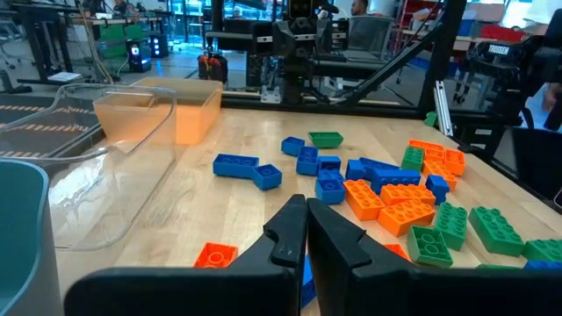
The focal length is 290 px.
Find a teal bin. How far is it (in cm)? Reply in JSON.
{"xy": [30, 294], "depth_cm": 15.9}
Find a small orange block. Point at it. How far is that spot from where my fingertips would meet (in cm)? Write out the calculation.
Where the fingertips would meet: at (309, 210), depth ≈ 11.0 cm
Small orange block: at (365, 203), depth ≈ 35.7 cm
Forward = object depth - fingertip depth = 35.7 - 11.0 = 24.7 cm
Right of the fingertips ≈ 9.3 cm
Down from the fingertips ≈ 3.4 cm
Total distance = sqrt(forward^2 + right^2 + down^2) = sqrt(24.7^2 + 9.3^2 + 3.4^2) = 26.6 cm
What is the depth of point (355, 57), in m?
1.347
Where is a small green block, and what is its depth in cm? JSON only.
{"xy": [451, 215], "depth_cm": 34.9}
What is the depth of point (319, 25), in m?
0.529
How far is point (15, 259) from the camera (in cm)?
20.9
